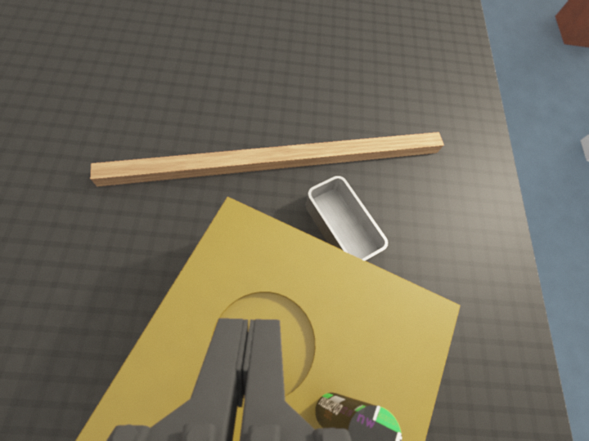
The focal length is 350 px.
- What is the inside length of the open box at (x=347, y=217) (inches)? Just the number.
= 2.4
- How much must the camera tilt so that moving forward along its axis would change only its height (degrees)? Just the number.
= 23
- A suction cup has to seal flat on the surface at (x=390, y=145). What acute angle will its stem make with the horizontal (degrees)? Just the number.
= 88
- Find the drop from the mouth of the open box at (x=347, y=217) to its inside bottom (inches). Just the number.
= 0.7
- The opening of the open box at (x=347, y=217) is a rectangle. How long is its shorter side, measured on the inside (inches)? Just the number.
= 1.1
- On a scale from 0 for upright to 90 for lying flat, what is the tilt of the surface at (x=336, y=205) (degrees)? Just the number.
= 90
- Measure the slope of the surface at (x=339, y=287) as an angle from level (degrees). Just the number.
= 0
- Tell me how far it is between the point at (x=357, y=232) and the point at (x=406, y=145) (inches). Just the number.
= 3.4
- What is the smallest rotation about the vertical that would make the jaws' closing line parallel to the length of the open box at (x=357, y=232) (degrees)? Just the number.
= 59
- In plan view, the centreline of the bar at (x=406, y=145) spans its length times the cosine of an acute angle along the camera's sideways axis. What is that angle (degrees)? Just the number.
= 10
